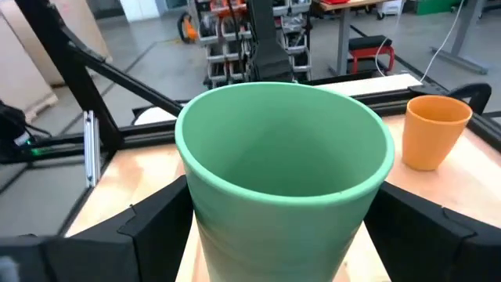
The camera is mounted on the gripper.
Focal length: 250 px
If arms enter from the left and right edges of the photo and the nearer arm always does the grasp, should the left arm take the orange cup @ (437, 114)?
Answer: No
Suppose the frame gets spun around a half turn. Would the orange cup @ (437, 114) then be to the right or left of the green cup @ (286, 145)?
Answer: Left
